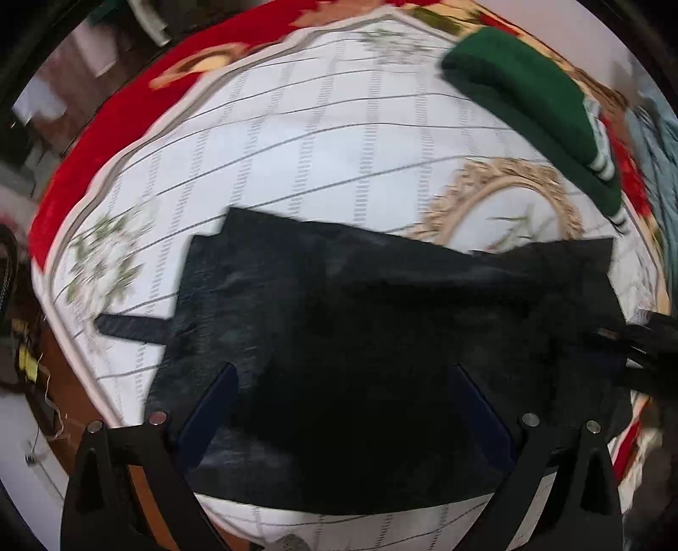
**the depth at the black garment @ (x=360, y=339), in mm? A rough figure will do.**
About 158 millimeters.

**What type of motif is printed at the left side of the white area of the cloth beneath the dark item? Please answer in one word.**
Floral

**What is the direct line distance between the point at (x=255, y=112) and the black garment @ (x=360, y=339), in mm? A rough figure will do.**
About 229 millimeters.

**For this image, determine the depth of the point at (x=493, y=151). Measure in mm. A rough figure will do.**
About 198 millimeters.

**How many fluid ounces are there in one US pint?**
16 fluid ounces

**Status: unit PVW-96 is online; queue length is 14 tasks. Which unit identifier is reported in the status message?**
PVW-96

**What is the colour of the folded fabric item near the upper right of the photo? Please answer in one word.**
Green

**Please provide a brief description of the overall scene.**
A large dark piece of fabric, which appears to be a garment, lies spread across a white decorative cloth with a red border. A folded item with pale stripes rests near the upper right, and dark gripper parts are visible along the lower edge. Some blurred household clutter appears at the left side.

